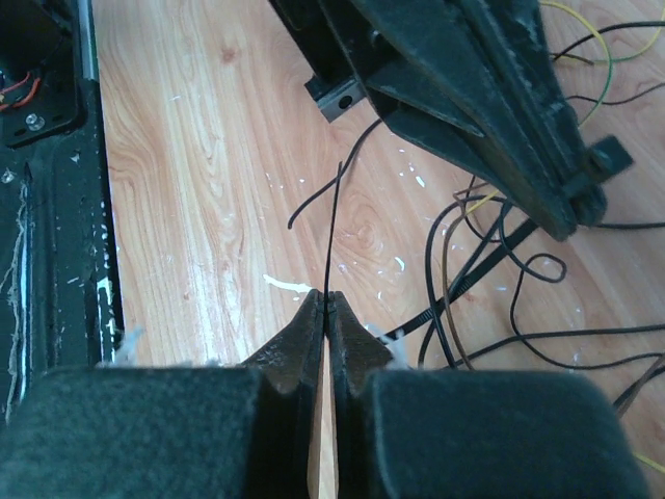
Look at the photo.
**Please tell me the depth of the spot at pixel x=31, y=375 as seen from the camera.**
26.0cm, roughly.

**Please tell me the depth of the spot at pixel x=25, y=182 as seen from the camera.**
32.2cm, roughly.

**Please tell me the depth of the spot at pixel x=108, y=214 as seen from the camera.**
29.8cm, roughly.

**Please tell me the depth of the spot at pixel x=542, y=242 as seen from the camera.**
23.2cm, roughly.

